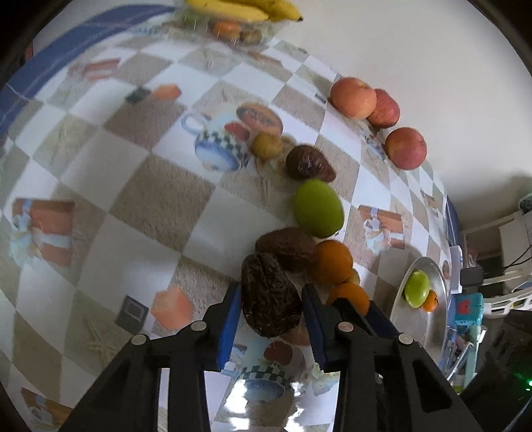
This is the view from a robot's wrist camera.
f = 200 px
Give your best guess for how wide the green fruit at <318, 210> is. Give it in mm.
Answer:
Around 39 mm.
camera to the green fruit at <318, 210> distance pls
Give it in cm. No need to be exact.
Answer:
Around 16 cm.
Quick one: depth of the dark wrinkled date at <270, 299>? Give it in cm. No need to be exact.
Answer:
Around 11 cm.
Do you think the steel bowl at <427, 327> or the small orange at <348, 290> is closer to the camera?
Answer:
The small orange.
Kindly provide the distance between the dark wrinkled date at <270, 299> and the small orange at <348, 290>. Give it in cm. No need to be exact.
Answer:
Around 7 cm.
